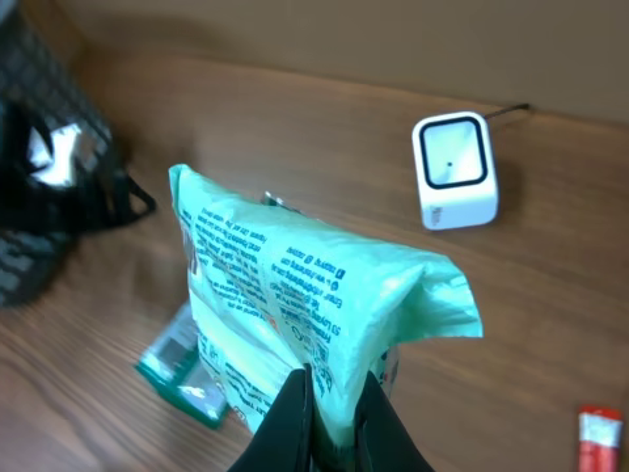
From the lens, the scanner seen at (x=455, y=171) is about 496 millimetres away.
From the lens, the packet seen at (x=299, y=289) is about 91 millimetres away.
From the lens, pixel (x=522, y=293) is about 481 millimetres away.
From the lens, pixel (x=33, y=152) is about 416 millimetres away.
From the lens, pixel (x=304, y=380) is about 86 millimetres away.
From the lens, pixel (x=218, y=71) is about 796 millimetres away.
